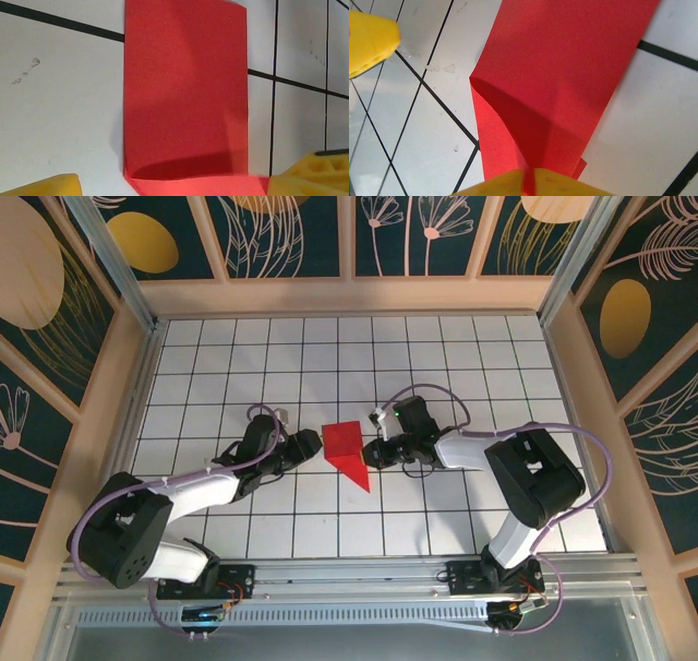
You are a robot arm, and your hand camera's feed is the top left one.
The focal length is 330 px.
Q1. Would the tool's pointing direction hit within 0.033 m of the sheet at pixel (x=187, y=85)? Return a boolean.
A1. true

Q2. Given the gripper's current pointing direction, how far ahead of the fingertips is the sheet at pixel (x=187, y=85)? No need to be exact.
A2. 9 cm

